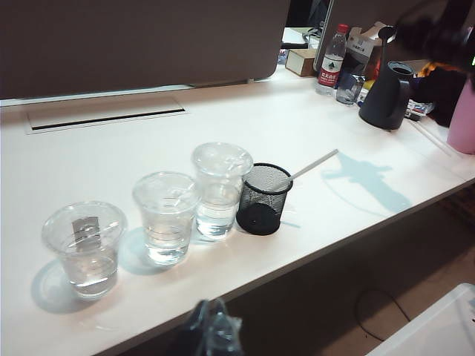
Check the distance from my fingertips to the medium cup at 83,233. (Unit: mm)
381
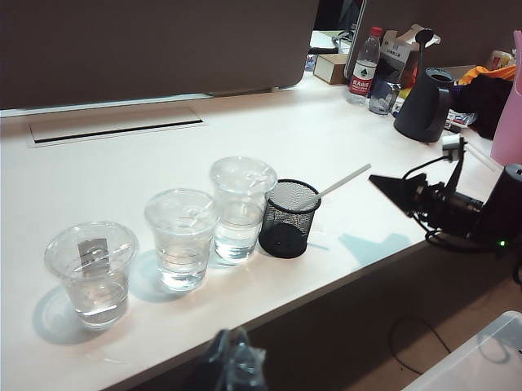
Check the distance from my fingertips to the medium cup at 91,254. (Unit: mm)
385
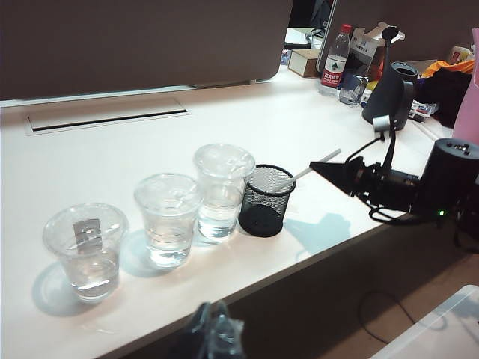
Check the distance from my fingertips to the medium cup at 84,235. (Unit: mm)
381
